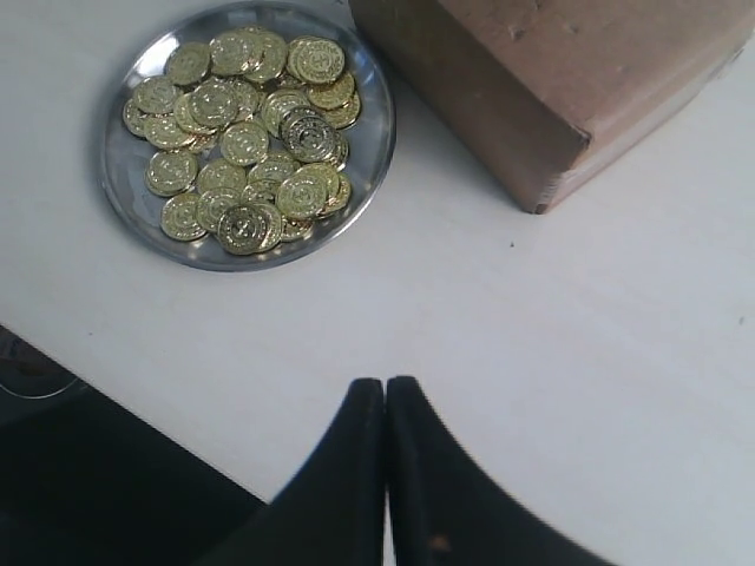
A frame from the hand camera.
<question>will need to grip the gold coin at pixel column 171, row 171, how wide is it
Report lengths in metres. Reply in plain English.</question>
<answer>The width across the gold coin at pixel column 171, row 171 works out to 0.034 m.</answer>
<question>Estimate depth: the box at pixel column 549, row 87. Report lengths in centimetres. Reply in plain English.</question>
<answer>From the lens, the box at pixel column 549, row 87 is about 27.9 cm away.</answer>
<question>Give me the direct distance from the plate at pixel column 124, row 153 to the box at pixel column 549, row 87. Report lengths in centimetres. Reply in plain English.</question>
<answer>The plate at pixel column 124, row 153 and the box at pixel column 549, row 87 are 28.0 cm apart.</answer>
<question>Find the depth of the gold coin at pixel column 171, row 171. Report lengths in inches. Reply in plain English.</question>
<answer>The gold coin at pixel column 171, row 171 is at a depth of 15.5 in.</answer>
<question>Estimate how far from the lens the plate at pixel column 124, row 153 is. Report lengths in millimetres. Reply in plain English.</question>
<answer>The z-distance from the camera to the plate at pixel column 124, row 153 is 398 mm.</answer>
